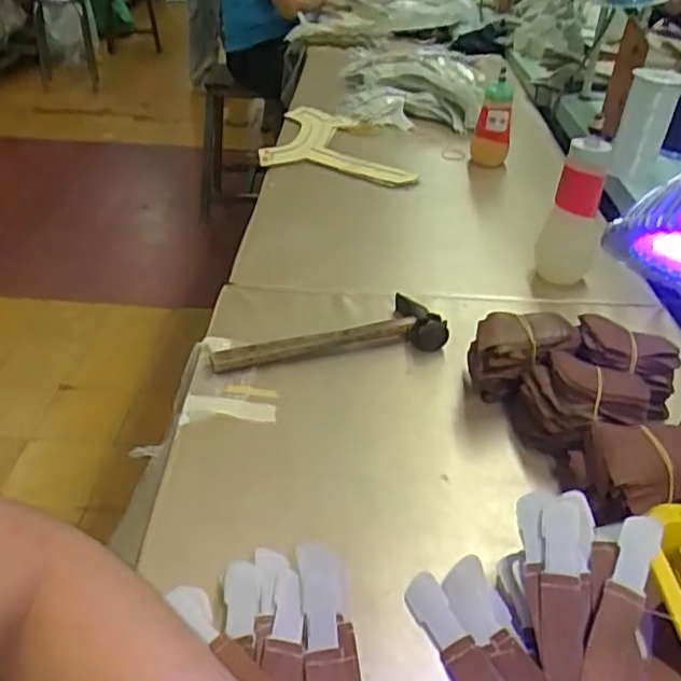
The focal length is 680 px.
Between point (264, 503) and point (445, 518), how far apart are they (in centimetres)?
14.1

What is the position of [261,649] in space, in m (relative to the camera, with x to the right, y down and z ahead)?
(-0.049, 0.193, 0.426)

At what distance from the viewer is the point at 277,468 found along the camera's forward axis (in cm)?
57.3

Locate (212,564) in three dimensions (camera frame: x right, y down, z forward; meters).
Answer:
(-0.094, 0.165, 0.503)

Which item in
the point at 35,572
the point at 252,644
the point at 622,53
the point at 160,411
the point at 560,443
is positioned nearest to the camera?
the point at 35,572

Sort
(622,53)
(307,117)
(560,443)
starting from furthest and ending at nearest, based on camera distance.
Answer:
(307,117) → (622,53) → (560,443)

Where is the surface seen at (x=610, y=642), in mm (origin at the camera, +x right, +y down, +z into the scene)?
(165, 185, 417)

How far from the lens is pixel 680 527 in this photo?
501 mm

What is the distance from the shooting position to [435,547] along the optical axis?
1.671ft

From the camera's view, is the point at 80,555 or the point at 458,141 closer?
the point at 80,555

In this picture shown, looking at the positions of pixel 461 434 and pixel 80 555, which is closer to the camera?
pixel 80 555

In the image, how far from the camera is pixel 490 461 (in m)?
0.593

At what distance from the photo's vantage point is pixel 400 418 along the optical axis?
62.4cm

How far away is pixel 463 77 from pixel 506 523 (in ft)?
3.885

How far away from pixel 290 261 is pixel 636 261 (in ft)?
3.085

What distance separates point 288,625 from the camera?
17.34 inches

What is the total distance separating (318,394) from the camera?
0.657m

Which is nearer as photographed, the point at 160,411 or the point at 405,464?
the point at 405,464

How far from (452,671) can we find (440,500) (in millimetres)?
141

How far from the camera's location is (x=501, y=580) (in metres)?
0.479

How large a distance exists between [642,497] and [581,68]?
1138mm

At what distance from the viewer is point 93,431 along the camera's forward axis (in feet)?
5.431

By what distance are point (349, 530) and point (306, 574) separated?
0.218 ft
